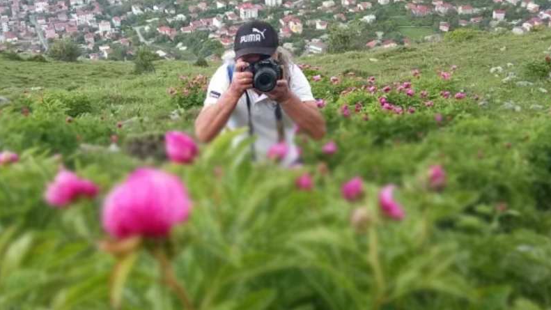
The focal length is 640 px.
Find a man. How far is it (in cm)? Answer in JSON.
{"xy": [258, 104], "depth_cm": 268.9}
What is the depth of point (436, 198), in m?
1.723
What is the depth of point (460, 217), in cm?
172.4
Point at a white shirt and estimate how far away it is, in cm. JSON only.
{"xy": [262, 111], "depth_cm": 259.6}
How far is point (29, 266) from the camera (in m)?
1.627
